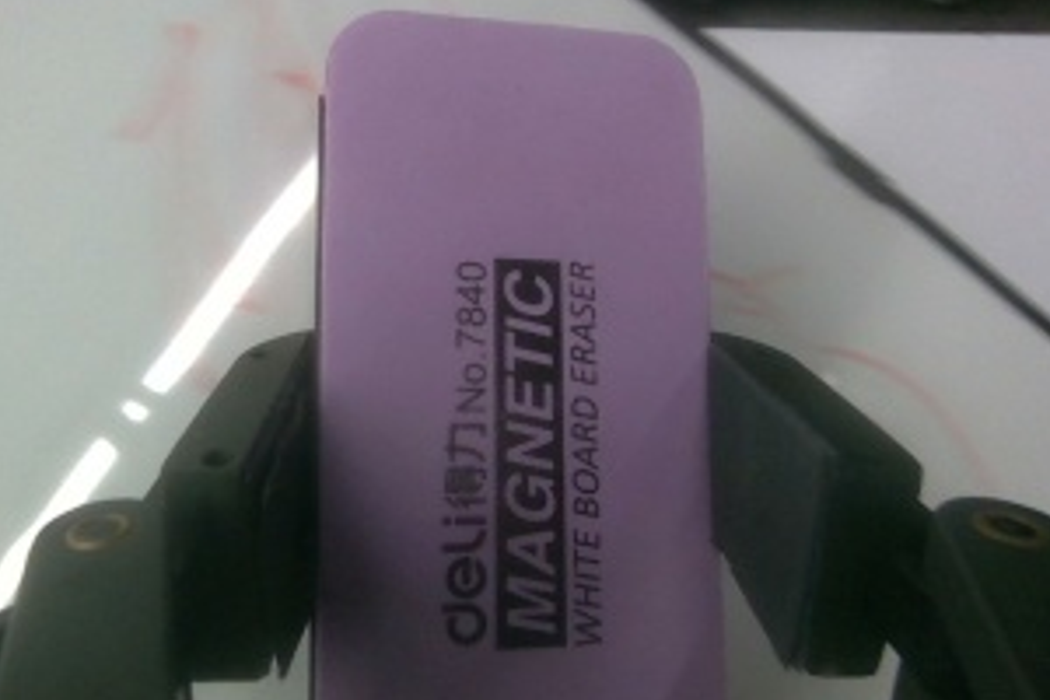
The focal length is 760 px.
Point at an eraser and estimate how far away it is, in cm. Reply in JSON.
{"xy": [519, 603], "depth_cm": 8.7}
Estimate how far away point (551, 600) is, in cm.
8.7
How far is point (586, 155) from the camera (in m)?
0.094
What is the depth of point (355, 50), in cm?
9.4
